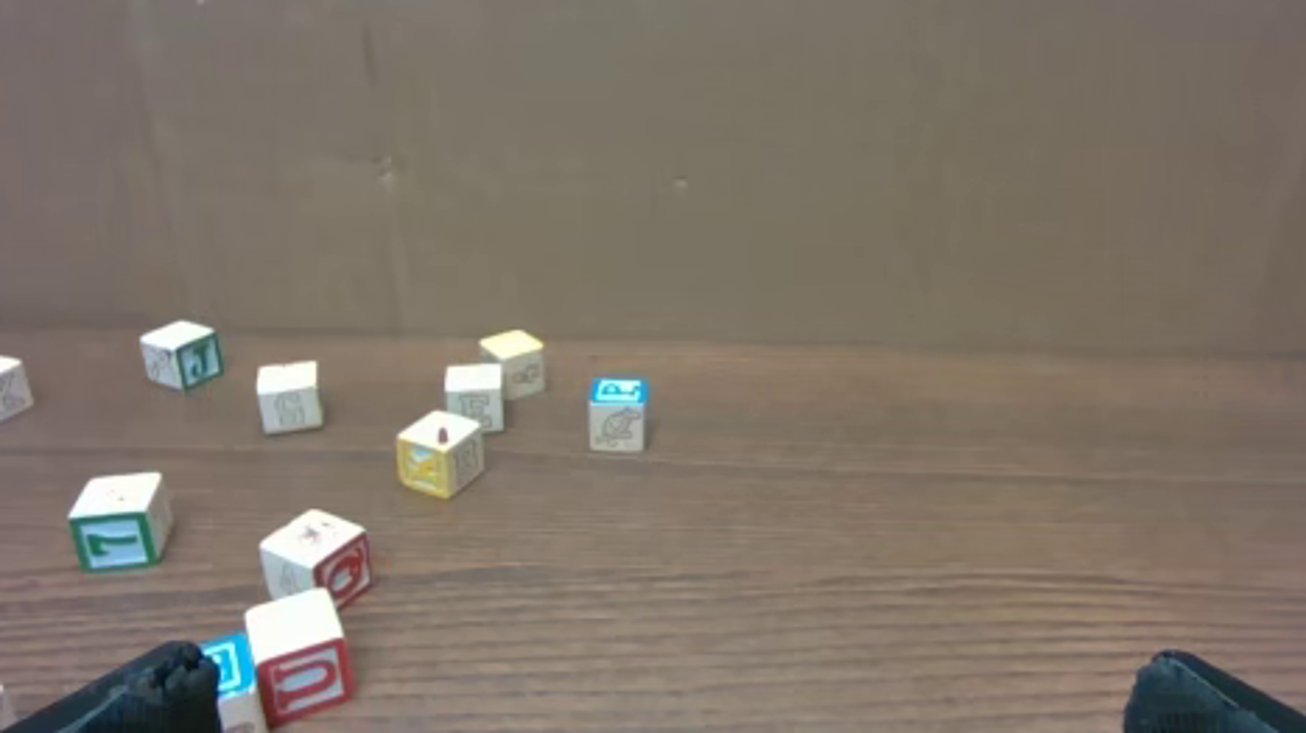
Question: What size is the red-lettered cube near (292,628) along its longest edge?
Answer: approximately 42 millimetres

